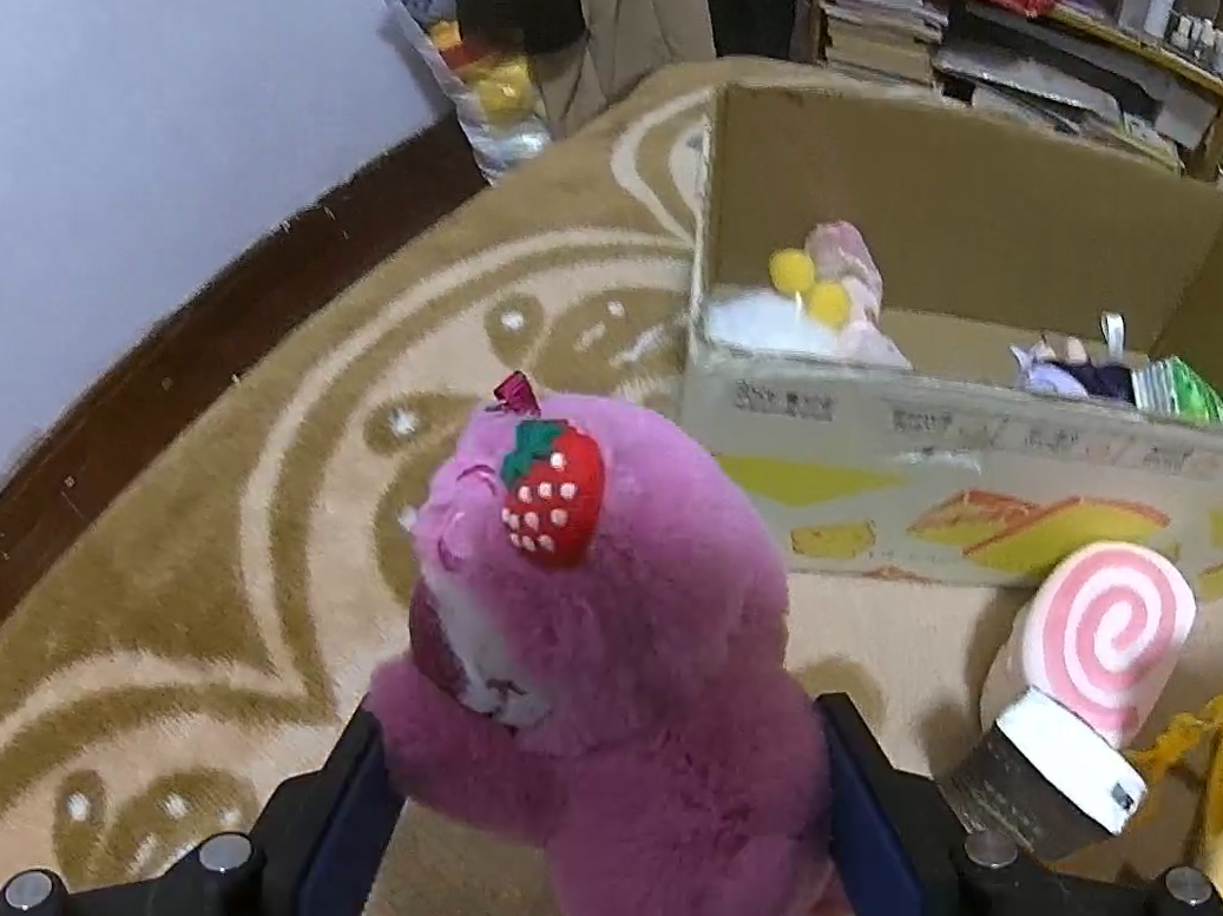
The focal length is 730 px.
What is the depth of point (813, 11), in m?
0.911
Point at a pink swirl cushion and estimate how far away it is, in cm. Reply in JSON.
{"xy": [1108, 634], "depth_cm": 18.1}
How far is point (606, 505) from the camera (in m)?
0.091
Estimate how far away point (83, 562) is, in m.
0.276
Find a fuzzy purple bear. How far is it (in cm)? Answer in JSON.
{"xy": [606, 681], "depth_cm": 9.2}
